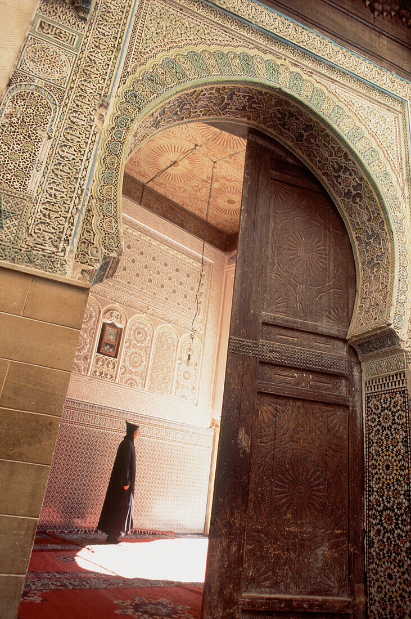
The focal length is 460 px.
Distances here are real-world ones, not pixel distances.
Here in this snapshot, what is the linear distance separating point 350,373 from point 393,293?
0.60 meters

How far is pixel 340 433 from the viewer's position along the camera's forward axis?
2.96 meters

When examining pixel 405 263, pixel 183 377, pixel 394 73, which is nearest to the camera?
pixel 405 263

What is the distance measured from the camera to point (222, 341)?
735cm

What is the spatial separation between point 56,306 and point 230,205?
5.33 metres

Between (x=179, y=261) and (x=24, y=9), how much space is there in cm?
463

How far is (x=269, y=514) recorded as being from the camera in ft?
8.65

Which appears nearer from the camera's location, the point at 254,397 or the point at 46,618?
the point at 46,618

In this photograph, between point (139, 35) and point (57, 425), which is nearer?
point (57, 425)

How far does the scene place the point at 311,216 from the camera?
3436 millimetres

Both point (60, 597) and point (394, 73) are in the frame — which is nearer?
point (60, 597)

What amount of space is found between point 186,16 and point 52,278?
6.91 feet

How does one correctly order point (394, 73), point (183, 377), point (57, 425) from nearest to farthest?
point (57, 425) → point (394, 73) → point (183, 377)

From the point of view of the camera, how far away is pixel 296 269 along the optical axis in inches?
127

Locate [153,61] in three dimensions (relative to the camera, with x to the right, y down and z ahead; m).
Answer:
(-0.32, -1.52, 2.80)

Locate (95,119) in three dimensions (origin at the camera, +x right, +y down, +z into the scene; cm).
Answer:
(-60, -104, 250)

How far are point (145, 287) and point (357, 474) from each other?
4.31 metres

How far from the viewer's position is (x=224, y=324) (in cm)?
744

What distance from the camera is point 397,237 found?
314 cm

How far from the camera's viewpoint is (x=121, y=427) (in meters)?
5.92

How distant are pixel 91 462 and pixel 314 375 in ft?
11.8

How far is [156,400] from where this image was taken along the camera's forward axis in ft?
20.9

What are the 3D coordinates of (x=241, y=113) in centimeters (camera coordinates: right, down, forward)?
(26, -141, 331)
